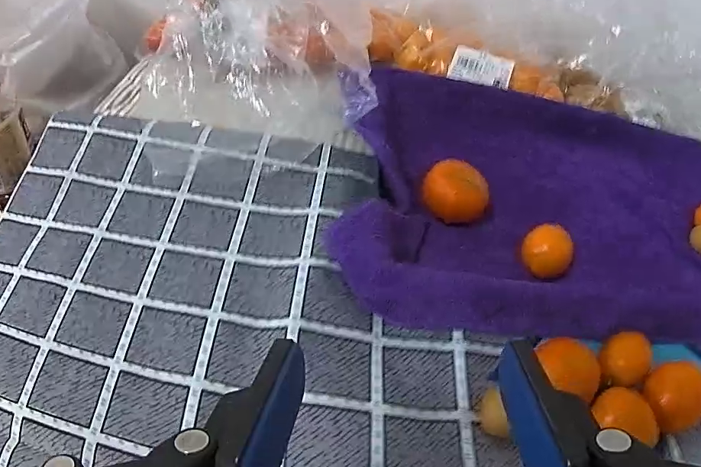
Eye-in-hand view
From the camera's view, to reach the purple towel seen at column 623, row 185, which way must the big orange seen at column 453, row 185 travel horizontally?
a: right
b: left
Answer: a
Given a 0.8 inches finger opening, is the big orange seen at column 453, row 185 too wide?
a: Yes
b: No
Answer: a
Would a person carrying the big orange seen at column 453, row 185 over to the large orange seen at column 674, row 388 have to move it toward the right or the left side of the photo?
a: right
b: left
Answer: a
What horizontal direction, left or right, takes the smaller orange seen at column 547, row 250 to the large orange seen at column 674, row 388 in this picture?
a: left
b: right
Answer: b
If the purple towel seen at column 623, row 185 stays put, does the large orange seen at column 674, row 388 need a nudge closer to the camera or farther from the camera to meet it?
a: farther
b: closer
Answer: a
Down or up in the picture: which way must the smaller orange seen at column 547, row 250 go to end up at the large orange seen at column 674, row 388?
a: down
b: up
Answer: a
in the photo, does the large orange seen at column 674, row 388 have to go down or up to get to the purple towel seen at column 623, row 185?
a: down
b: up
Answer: b
